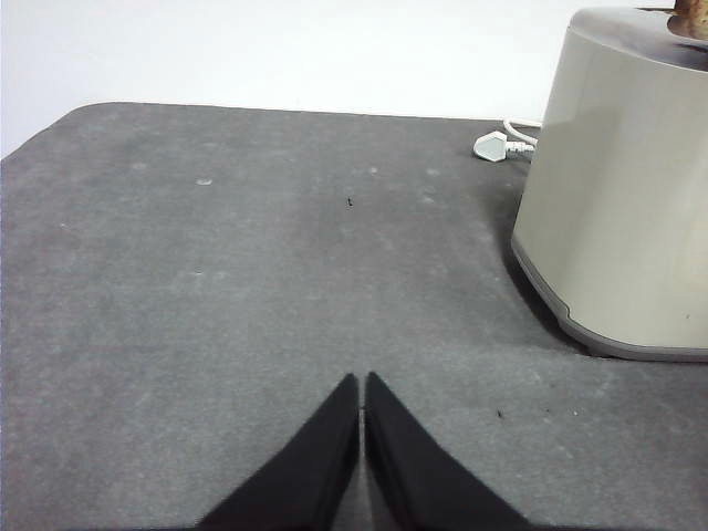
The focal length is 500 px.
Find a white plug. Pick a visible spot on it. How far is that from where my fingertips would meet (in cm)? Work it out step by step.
Where the fingertips would meet: at (366, 386), depth ≈ 12.3 cm
White plug: at (492, 146), depth ≈ 59.1 cm
Ahead = object depth - fingertip depth = 59.1 - 12.3 = 46.8 cm
Right of the fingertips ≈ 15.2 cm
Down from the fingertips ≈ -17.0 cm
Distance = √(ahead² + right² + down²) = √(46.8² + 15.2² + (-17.0)²) = 52.1 cm
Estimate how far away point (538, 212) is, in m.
0.34
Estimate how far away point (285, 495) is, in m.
0.07
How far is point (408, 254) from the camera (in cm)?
40.4
